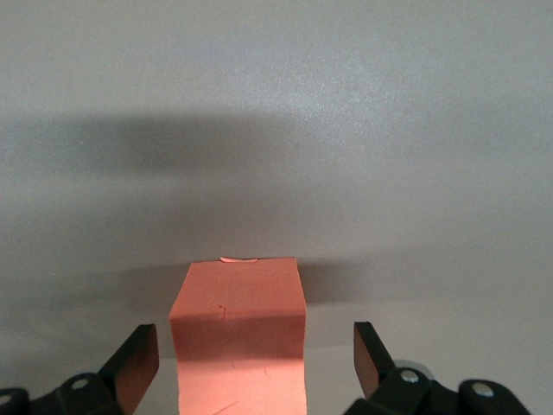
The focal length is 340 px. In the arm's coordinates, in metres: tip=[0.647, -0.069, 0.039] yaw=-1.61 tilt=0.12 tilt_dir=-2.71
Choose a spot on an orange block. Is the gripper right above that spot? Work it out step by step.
Orange block: pixel (237, 316)
Where the gripper would land: (256, 330)
Gap right in the image ≈ -0.008 m
Gap up in the image ≈ 0.020 m
Image right, in the arm's axes = (cos(yaw), sin(yaw)) = (cos(-1.61), sin(-1.61)) = (-0.039, -0.999)
Image up, in the arm's axes = (-sin(yaw), cos(yaw)) = (0.999, -0.039)
Move = gap right * image right + gap up * image up = -0.008 * (-0.039, -0.999) + 0.020 * (0.999, -0.039) = (0.020, 0.007) m
Target = tip + move = (0.647, -0.069) + (0.020, 0.007) = (0.667, -0.062) m
Distance to move = sqrt(0.020^2 + 0.007^2) = 0.021 m
Lined up (within 0.02 m)? 0.021 >= 0.02, so no
